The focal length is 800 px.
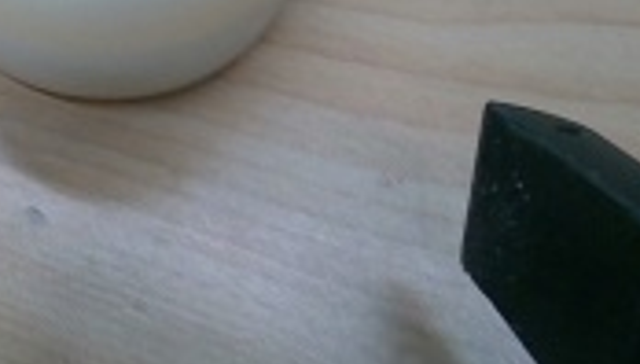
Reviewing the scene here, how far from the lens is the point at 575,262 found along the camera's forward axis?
85mm

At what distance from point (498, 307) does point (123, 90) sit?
0.063 meters

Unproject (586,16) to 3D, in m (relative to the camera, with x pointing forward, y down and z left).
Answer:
(0.153, -0.030, -0.046)

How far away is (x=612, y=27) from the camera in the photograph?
0.152 m

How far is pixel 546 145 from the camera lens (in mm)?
89

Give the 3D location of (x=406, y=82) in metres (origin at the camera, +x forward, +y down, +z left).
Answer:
(0.140, -0.017, -0.014)

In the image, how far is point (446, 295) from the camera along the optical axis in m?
0.123

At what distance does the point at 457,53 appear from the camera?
0.145m

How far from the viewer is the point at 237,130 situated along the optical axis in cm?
13.1

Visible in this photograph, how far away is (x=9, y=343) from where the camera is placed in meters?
0.109

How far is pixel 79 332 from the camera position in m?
0.112

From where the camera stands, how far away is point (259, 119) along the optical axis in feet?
0.436

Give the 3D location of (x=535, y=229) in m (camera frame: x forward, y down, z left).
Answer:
(0.092, 0.005, -0.022)

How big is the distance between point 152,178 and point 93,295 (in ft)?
0.070

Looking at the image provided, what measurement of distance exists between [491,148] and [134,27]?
0.165 feet

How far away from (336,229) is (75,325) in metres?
0.042

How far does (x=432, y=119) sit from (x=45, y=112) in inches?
2.53

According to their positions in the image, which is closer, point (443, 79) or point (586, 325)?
point (586, 325)

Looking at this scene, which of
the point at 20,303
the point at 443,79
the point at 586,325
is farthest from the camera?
the point at 443,79

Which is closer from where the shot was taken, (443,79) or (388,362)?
(388,362)

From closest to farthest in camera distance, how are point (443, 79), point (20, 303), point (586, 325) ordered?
point (586, 325) < point (20, 303) < point (443, 79)

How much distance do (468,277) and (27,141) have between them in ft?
0.235
